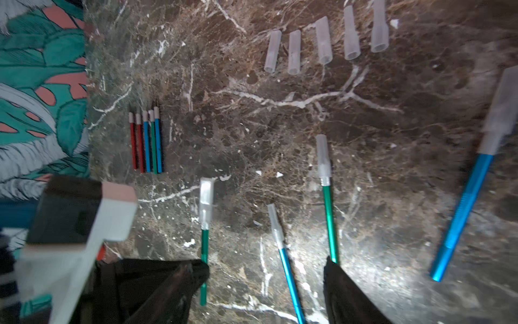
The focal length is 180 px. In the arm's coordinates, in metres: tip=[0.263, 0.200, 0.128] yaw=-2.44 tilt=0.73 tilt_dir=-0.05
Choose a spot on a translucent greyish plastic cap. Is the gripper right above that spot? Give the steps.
Translucent greyish plastic cap: pixel (322, 153)
Going straight down, the gripper lands at: (317, 218)
Offset right in the picture: about 0.008 m
Offset up in the picture: about 0.064 m
Picture right, in the arm's axes = (cos(yaw), sin(yaw)) = (cos(-2.44), sin(-2.44)) = (-0.764, -0.645)
Picture up, in the arm's axes = (-sin(yaw), cos(yaw)) = (0.645, -0.764)
Move = offset right * picture right + offset up * picture up = 0.008 * (-0.764, -0.645) + 0.064 * (0.645, -0.764) = (0.035, -0.054) m
New position = tip + move = (0.263, 0.200) + (0.035, -0.054) = (0.298, 0.146) m
Length of the move = sqrt(0.035^2 + (-0.054)^2) = 0.064 m
Lined up (within 0.02 m)? 0.064 >= 0.02, so no
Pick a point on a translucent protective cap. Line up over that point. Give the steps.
Translucent protective cap: pixel (278, 233)
Going straight down, the gripper lands at: (317, 218)
Offset right in the picture: about -0.042 m
Offset up in the picture: about -0.020 m
Picture right, in the arm's axes = (cos(yaw), sin(yaw)) = (cos(-2.44), sin(-2.44)) = (-0.764, -0.645)
Picture up, in the arm's axes = (-sin(yaw), cos(yaw)) = (0.645, -0.764)
Move = offset right * picture right + offset up * picture up = -0.042 * (-0.764, -0.645) + (-0.020) * (0.645, -0.764) = (0.019, 0.042) m
New position = tip + move = (0.263, 0.200) + (0.019, 0.042) = (0.282, 0.242) m
Length of the move = sqrt(0.019^2 + 0.042^2) = 0.046 m
Lined up to begin with (within 0.02 m)? 0.046 >= 0.02, so no
